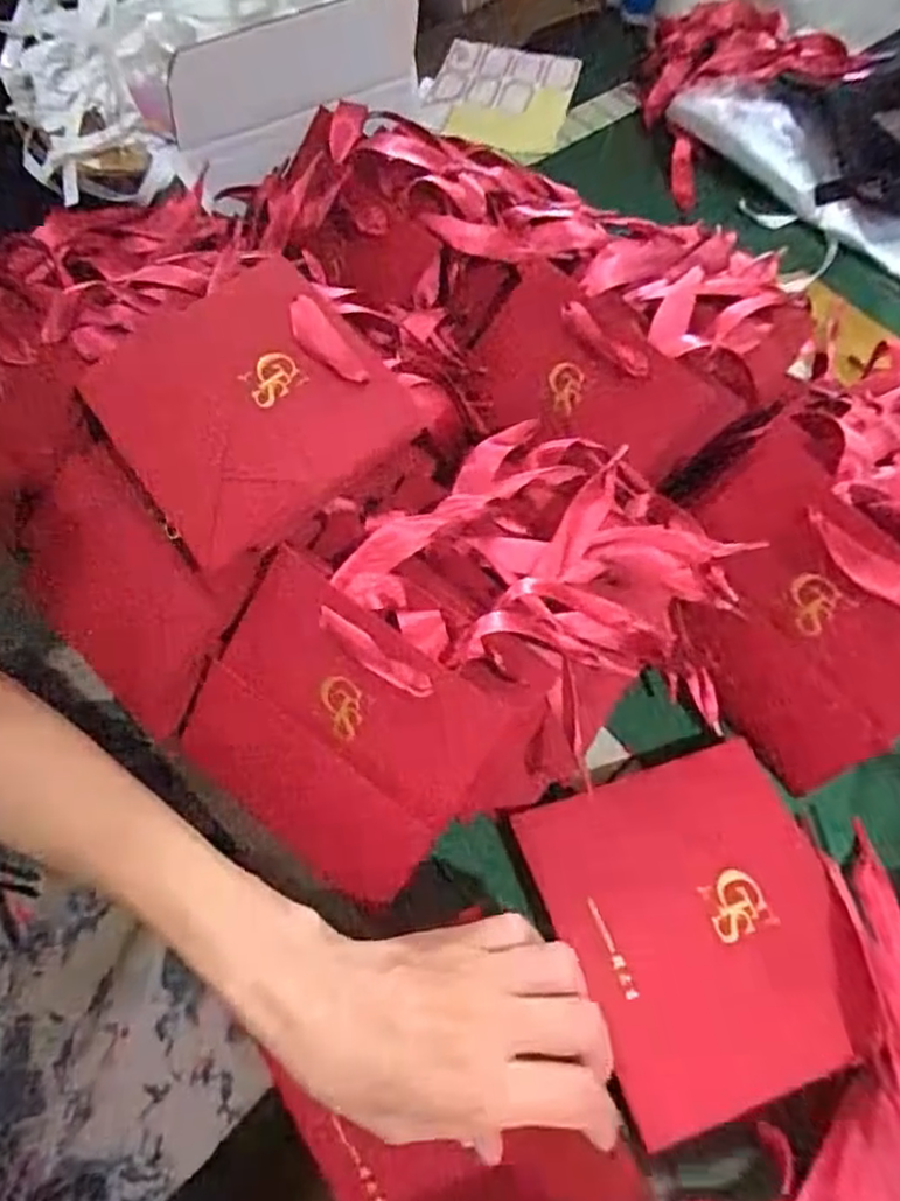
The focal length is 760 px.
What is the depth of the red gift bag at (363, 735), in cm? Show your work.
Opposite edges: (226, 642), (475, 815)
Actual size: about 15.2 cm
Apparent size = sqrt((475 - 226)^2 + (815 - 642)^2) = 303 px
Distance from the camera = focal length * actual size / apparent size = 760 * 15.2 / 303 = 38.1 cm
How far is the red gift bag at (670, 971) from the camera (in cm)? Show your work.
Opposite edges: (638, 770), (776, 1101)
Actual size: about 17.3 cm
Apparent size = sqrt((776 - 638)^2 + (1101 - 770)^2) = 359 px
Distance from the camera = focal length * actual size / apparent size = 760 * 17.3 / 359 = 36.6 cm
